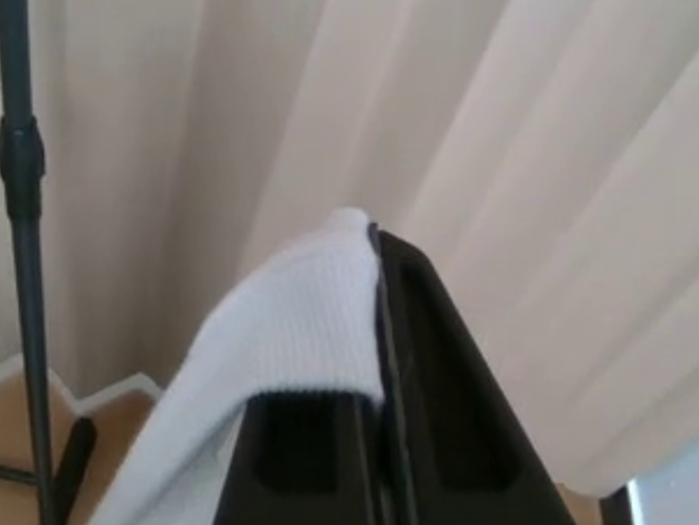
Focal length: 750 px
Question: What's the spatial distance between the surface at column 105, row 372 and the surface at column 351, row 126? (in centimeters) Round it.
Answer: 69 cm.

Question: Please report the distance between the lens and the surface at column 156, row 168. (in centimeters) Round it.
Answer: 95 cm.

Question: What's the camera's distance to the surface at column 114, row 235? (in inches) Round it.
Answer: 40 in.

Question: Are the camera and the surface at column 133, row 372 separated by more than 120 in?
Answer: Nope.

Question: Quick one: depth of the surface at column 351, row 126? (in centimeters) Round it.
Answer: 87 cm.

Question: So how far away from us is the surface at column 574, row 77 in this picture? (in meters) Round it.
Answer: 0.78 m.

